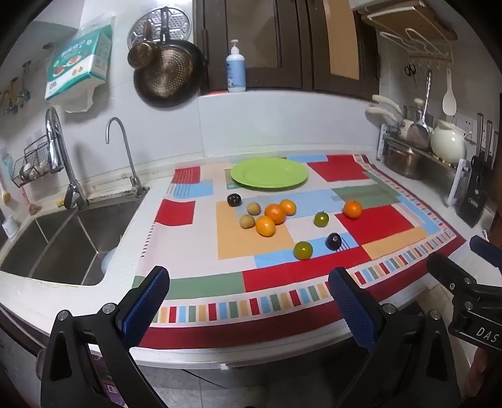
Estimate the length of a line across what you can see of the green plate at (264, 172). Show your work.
Actual span: about 21.9 cm
Edges: (230, 173), (307, 173)
Span in the image = 307 - 230 = 77 px
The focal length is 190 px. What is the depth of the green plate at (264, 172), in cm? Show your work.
Distance from the camera = focal length * actual span / span in the image = 190 * 21.9 / 77 = 54.0 cm
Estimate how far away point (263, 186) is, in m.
0.457
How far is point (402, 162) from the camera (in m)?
0.535
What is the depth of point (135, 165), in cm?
57.9
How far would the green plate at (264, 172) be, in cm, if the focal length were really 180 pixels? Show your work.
Distance from the camera = focal length * actual span / span in the image = 180 * 21.9 / 77 = 51.2 cm
